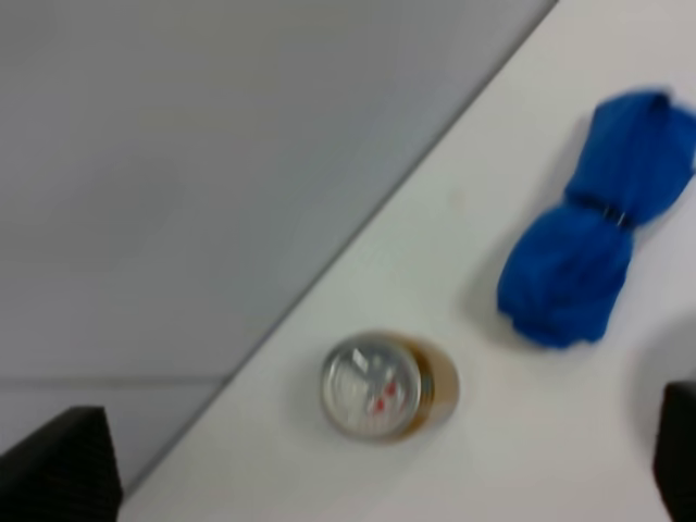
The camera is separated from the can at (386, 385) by 364 mm.
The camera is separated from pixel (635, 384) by 365 mm.
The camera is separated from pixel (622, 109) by 366 mm.
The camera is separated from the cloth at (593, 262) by 353 mm.
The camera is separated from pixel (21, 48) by 210 mm.
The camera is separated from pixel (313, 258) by 425 mm.
